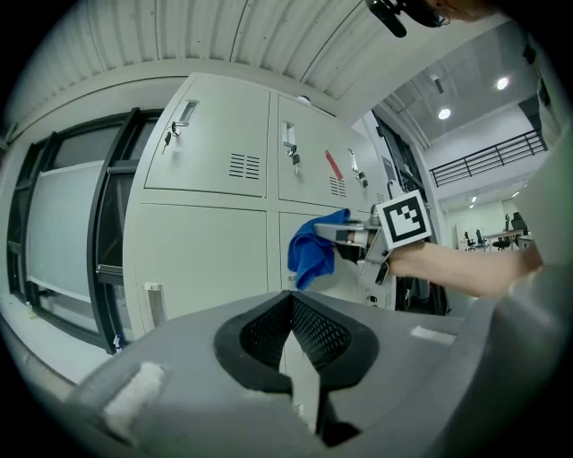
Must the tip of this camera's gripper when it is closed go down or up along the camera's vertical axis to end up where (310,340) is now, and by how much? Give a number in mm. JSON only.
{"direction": "down", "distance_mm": 25}

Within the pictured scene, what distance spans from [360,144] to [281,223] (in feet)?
1.92

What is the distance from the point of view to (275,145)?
0.33 metres

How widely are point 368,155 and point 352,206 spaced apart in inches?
14.17

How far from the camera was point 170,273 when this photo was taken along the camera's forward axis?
189 millimetres

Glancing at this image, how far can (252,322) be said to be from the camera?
0.06 m

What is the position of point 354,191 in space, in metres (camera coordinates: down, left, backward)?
(-0.127, -0.237, -0.447)

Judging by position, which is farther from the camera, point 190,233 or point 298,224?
point 298,224

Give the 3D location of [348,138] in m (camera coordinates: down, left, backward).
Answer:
(-0.395, -0.270, -0.504)

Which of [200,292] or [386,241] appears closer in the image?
[386,241]

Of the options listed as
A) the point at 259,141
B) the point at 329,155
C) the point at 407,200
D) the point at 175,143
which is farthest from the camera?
the point at 329,155

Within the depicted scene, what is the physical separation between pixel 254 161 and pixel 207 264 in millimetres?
246

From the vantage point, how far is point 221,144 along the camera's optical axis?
0.26 m

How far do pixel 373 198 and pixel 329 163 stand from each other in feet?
0.84

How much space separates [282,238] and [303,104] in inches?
20.39

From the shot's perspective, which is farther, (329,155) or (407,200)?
(329,155)

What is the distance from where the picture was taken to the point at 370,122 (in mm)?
1702

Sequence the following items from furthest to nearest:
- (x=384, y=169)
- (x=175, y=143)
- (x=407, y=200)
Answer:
(x=384, y=169) > (x=175, y=143) > (x=407, y=200)

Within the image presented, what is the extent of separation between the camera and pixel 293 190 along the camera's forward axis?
0.33 metres

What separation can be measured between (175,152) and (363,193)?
1.931 feet

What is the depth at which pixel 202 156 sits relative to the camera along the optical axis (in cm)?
24.3

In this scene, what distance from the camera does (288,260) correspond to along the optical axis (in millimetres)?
280

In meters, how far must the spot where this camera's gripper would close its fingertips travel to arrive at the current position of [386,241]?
0.15

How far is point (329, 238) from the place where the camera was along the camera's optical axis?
240 mm

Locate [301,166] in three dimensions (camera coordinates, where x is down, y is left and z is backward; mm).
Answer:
(-168, -38, -355)

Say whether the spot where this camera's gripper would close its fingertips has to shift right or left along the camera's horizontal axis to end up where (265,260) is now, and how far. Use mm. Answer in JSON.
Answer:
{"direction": "left", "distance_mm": 54}

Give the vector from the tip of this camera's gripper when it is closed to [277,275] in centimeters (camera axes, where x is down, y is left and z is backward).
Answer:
(5.0, 2.9, -17.1)
